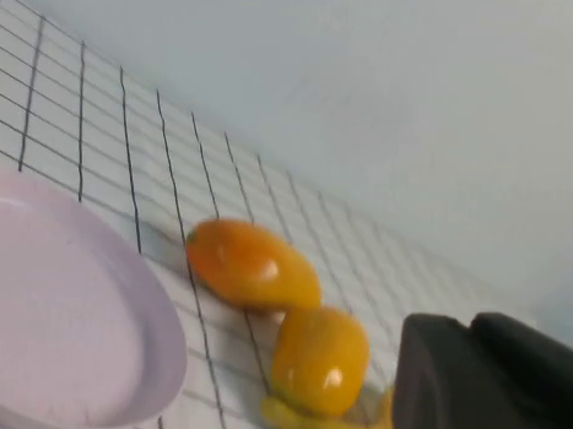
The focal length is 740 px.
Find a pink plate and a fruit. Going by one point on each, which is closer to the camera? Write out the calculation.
Pink plate: pixel (15, 297), depth ≈ 38.1 cm
Fruit: pixel (244, 262), depth ≈ 48.6 cm
Depths: 38.1 < 48.6
Closer to the camera: pink plate
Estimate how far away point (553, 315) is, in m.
0.956
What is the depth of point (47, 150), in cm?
51.1
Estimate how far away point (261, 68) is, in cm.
73.4
